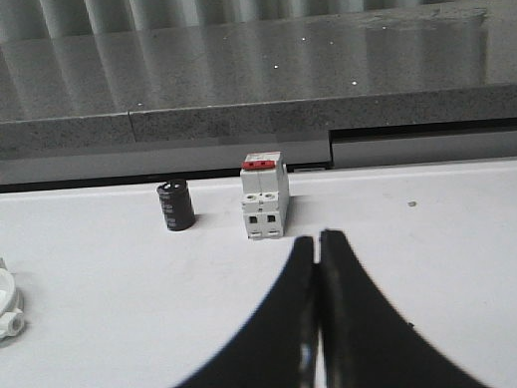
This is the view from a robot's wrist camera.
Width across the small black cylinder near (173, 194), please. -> 2.8 cm
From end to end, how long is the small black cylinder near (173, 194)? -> 5.2 cm
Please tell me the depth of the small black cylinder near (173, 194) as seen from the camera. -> 49.1 cm
